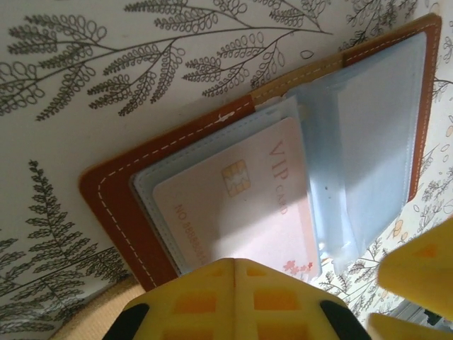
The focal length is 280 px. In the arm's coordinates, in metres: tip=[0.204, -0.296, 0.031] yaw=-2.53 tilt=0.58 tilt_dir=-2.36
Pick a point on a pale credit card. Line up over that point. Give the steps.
Pale credit card: at (238, 205)
Spot straight below the gripper: (223, 259)
Gap right in the picture ≈ 0.007 m
Gap up in the picture ≈ 0.021 m
Picture right, in the arm's axes = (cos(yaw), sin(yaw)) = (cos(-2.53), sin(-2.53)) = (-0.819, -0.574)
Picture up, in the arm's axes = (-sin(yaw), cos(yaw)) = (0.574, -0.819)
Move = gap right × picture right + gap up × picture up = 0.007 × (-0.819, -0.574) + 0.021 × (0.574, -0.819) = (0.006, -0.021) m
Target = tip + move = (0.204, -0.296) + (0.006, -0.021) = (0.210, -0.317) m
Length of the move = √(0.006² + (-0.021)²) = 0.022 m
Lined up before moving (within 0.02 m)? 0.022 ≥ 0.02, so no
